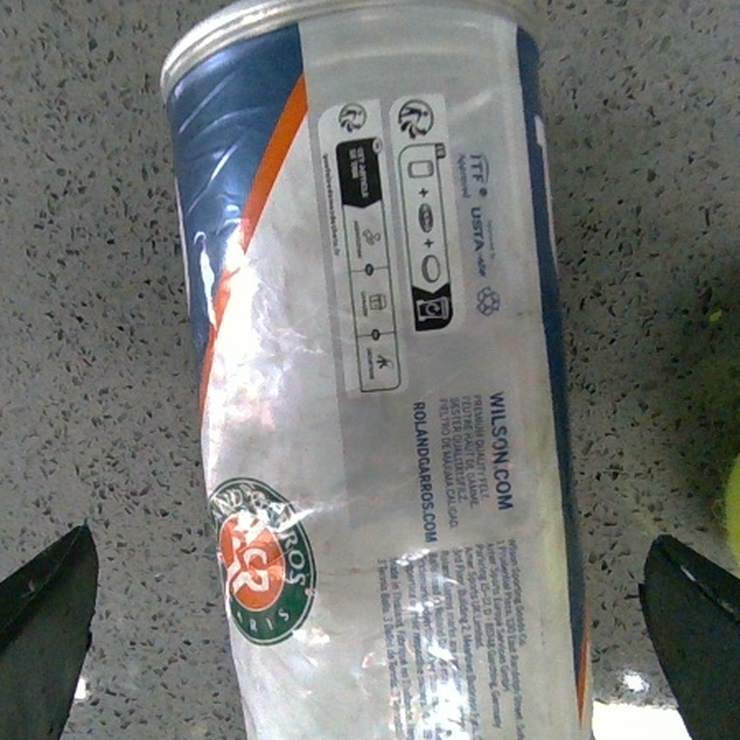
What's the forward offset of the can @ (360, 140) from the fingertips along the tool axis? Approximately 2.9 centimetres.
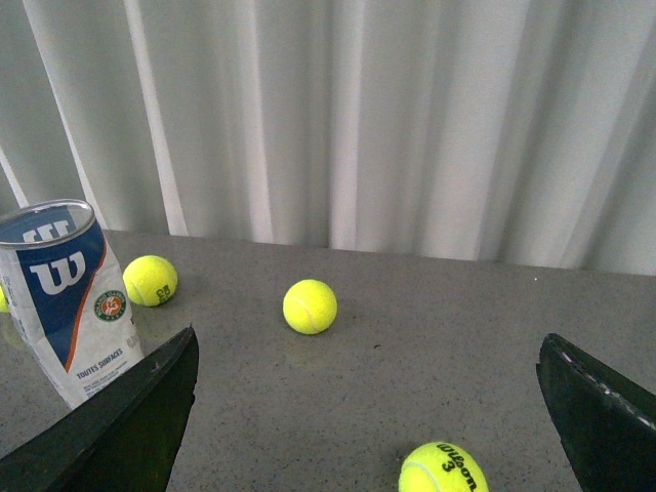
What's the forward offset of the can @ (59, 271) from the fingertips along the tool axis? Approximately 15.8 centimetres.
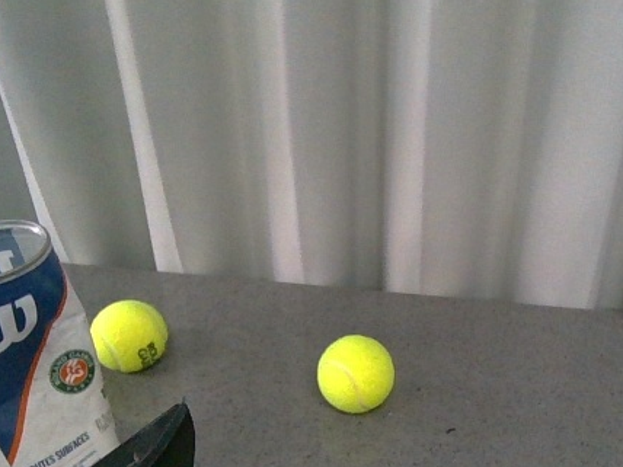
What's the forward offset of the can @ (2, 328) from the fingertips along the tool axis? Approximately 16.0 centimetres.
